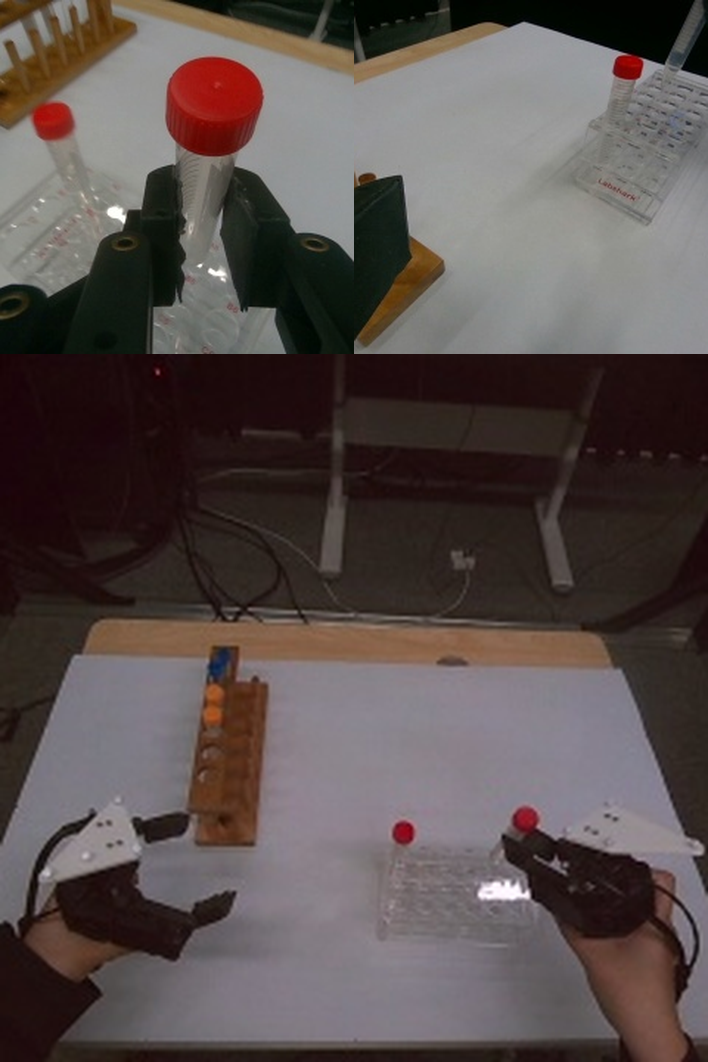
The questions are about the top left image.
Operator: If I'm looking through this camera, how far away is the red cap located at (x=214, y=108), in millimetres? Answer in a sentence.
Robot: The red cap located at (x=214, y=108) appears at a camera distance of 63 mm.
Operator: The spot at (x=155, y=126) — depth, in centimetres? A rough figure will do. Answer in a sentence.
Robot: Measured from the camera, the spot at (x=155, y=126) is 34 cm away.
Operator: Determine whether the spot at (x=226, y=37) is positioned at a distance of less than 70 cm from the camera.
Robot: Yes
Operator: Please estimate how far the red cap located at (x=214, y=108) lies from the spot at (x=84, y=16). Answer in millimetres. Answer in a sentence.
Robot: The 3D distance between the red cap located at (x=214, y=108) and the spot at (x=84, y=16) comes to 513 mm.
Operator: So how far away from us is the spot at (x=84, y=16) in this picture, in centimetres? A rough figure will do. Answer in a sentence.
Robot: The spot at (x=84, y=16) has a depth from the camera of 49 cm.
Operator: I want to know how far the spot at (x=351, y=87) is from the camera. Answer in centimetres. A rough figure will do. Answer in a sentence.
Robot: In this image, the depth of the spot at (x=351, y=87) is roughly 39 cm.
